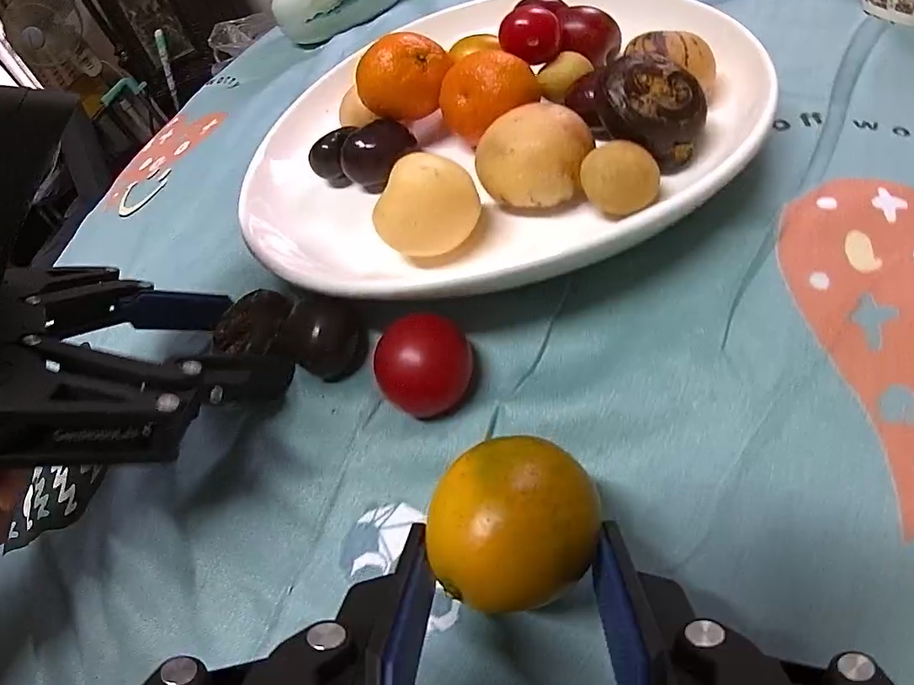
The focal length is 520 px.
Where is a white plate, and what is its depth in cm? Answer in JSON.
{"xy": [311, 230], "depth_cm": 21.5}
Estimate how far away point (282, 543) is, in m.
0.159
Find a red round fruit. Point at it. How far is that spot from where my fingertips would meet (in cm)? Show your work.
Where the fingertips would meet: pixel (522, 549), depth ≈ 12.9 cm
Red round fruit: pixel (423, 356), depth ≈ 15.0 cm
Forward = object depth - fingertip depth = 15.0 - 12.9 = 2.1 cm
Right of the fingertips ≈ -2.9 cm
Down from the fingertips ≈ -5.1 cm
Distance = sqrt(forward^2 + right^2 + down^2) = sqrt(2.1^2 + (-2.9)^2 + (-5.1)^2) = 6.2 cm
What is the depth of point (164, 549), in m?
0.168
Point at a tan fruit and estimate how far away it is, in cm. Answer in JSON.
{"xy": [428, 208], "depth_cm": 16.1}
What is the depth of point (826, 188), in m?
0.165
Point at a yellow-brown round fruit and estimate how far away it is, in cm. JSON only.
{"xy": [512, 519], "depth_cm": 9.9}
